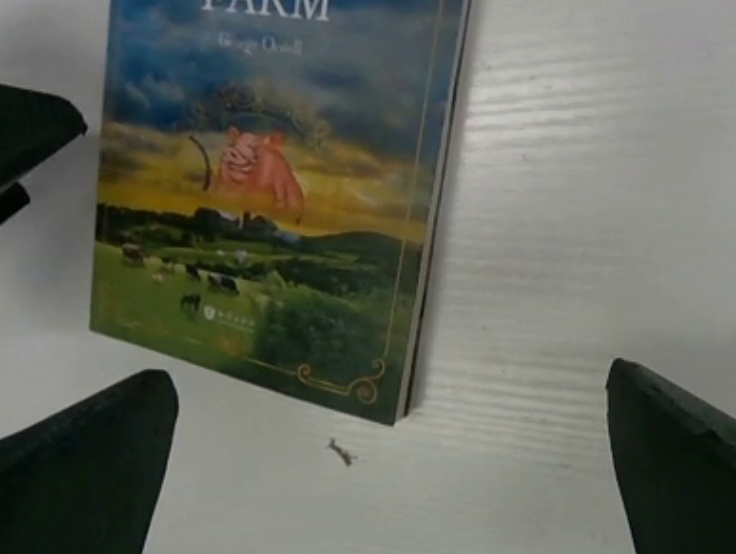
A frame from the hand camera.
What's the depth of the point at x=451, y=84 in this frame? Estimated at 9.7 in.
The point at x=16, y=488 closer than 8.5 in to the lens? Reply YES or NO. YES
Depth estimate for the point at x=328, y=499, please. It's about 11.3 in away.
